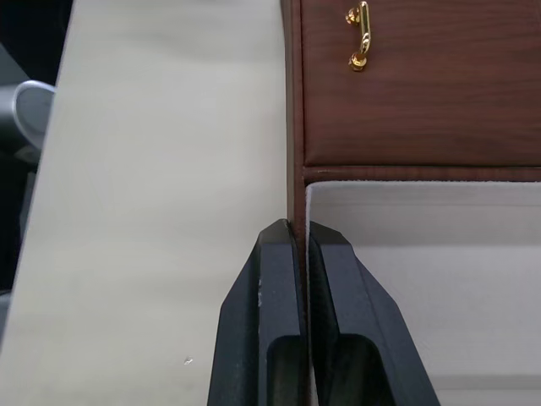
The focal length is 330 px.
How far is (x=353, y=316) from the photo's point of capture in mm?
61

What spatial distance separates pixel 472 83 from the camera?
0.305 ft

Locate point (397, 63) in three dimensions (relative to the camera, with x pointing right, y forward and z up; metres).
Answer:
(0.037, 0.094, 0.040)

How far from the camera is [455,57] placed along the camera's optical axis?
9.5cm

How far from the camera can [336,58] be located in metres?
0.093

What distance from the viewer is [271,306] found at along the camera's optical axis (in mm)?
62

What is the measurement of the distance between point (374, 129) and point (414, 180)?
0.67 inches

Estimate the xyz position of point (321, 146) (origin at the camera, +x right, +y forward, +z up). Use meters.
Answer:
(0.013, 0.085, 0.014)

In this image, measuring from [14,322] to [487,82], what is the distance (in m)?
0.246

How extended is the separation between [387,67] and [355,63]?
0.010 metres

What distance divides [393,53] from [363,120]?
0.025 m

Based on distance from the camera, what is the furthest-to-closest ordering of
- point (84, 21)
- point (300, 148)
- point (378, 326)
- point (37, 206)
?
1. point (84, 21)
2. point (37, 206)
3. point (300, 148)
4. point (378, 326)

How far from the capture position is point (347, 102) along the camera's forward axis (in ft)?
0.291

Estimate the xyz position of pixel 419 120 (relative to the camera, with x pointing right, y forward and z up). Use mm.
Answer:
(40, 88, 22)

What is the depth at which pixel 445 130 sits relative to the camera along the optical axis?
88 millimetres

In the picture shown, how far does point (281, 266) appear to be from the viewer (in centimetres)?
7.0

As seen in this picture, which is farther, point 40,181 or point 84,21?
point 84,21

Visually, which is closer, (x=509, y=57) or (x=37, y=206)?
(x=509, y=57)

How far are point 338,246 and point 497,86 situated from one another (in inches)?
2.68

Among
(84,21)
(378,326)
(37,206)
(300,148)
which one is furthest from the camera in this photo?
(84,21)

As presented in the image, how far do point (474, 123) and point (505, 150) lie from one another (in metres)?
0.011

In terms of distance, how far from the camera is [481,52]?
97 mm

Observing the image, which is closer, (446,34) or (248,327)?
(248,327)
